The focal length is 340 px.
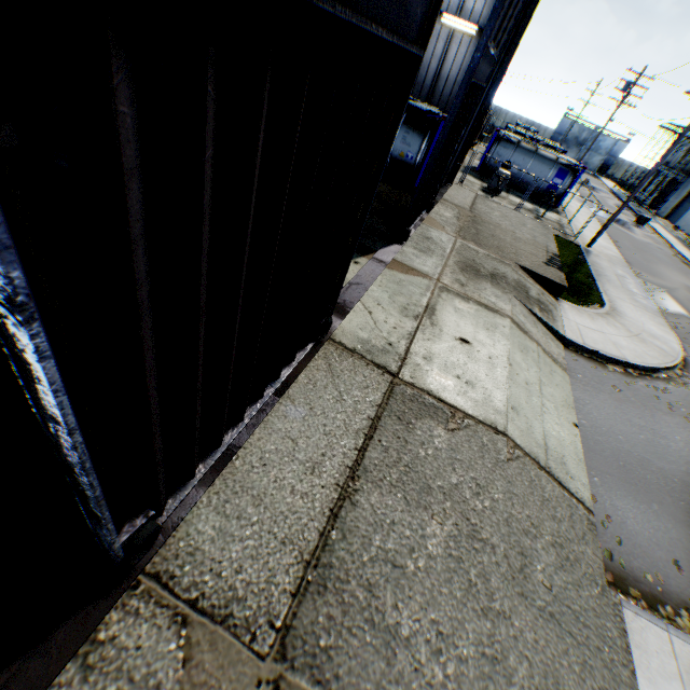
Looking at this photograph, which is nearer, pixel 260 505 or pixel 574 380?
pixel 260 505

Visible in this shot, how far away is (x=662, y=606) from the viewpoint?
551 centimetres

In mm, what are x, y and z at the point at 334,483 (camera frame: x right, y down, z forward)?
(-137, 1848, 4602)

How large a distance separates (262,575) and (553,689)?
348 centimetres

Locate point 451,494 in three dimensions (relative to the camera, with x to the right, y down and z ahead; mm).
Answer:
(1544, 2171, 5016)

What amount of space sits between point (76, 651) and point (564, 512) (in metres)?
6.75

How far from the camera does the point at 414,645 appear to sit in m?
3.59

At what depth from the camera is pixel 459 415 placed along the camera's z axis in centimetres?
624

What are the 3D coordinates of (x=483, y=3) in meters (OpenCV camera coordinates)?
(5.67, -13.96, 14.12)

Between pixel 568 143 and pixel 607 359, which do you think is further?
pixel 568 143

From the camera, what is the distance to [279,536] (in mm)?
3947

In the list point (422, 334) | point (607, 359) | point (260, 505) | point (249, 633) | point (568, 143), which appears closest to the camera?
point (249, 633)

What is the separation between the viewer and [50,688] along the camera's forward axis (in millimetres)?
2693

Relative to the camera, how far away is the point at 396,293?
871cm

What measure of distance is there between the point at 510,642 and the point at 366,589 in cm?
177

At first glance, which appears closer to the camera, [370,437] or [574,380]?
[370,437]

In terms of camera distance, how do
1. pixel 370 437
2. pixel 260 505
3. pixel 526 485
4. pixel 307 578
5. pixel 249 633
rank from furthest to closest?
1. pixel 526 485
2. pixel 370 437
3. pixel 260 505
4. pixel 307 578
5. pixel 249 633

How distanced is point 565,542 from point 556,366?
5.43 meters

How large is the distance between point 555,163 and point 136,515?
31.7 metres

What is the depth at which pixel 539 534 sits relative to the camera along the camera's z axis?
5152 mm

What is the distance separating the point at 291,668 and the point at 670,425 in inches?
446

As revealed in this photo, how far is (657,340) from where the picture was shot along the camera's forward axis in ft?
43.1

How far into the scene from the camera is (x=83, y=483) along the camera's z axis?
215 cm
